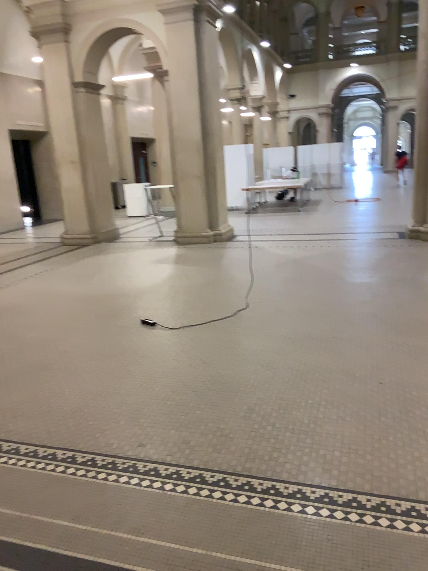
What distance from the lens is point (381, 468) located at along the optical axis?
7.68 feet

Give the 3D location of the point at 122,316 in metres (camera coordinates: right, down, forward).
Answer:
(-0.94, 0.39, 4.91)

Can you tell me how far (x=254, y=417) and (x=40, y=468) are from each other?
4.08ft

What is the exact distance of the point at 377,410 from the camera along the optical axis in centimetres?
287

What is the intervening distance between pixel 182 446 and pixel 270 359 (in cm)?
127

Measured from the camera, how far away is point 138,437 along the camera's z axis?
2.75m

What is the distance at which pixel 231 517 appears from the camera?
210 cm

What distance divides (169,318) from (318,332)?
4.92 feet

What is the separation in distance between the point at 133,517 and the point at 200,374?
1.45 meters

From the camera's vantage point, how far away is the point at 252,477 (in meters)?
2.34

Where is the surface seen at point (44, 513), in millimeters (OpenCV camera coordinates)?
(-783, 1087, 2201)

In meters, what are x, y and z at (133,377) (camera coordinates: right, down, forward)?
(-0.59, 0.73, 3.55)

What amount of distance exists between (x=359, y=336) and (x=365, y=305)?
791mm

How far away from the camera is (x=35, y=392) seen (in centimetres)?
339

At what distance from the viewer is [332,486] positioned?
2.24 meters

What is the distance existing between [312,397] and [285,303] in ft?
6.40

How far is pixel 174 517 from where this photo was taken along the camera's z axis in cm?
212

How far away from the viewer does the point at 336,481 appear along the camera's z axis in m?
2.27
